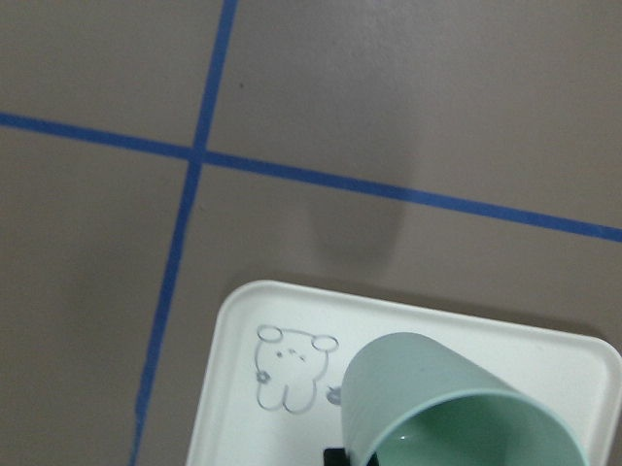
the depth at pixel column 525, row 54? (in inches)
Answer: 13.0 in
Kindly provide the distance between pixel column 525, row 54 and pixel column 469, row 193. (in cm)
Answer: 11.0 cm
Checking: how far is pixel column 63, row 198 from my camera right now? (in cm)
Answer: 30.3 cm
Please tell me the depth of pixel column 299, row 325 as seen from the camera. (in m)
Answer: 0.325 m
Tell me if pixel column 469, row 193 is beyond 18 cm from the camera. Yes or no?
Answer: yes
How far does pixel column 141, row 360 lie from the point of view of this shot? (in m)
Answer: 0.322 m
